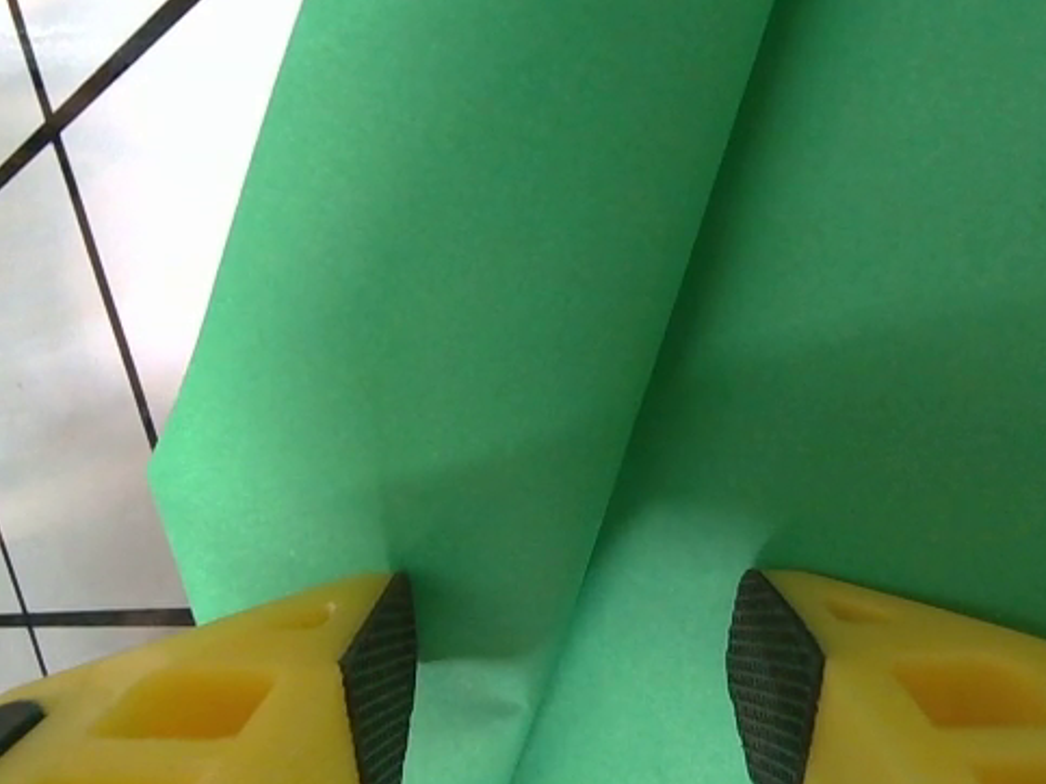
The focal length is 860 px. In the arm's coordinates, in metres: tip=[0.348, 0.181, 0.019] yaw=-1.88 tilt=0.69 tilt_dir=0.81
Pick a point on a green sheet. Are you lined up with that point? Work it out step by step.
Green sheet: at (936, 380)
Spot straight below the gripper: (595, 602)
Offset right in the picture ≈ 0.033 m
Offset up in the picture ≈ 0.029 m
Picture right, in the arm's axes = (cos(yaw), sin(yaw)) = (cos(-1.88), sin(-1.88)) = (-0.304, -0.953)
Picture up, in the arm's axes = (-sin(yaw), cos(yaw)) = (0.953, -0.304)
Move = offset right × picture right + offset up × picture up = 0.033 × (-0.304, -0.953) + 0.029 × (0.953, -0.304) = (0.018, -0.040) m
Target = tip + move = (0.348, 0.181) + (0.018, -0.040) = (0.366, 0.141) m
Length of the move = √(0.018² + (-0.040)²) = 0.044 m
Lined up (within 0.02 m)? 0.044 ≥ 0.02, so no
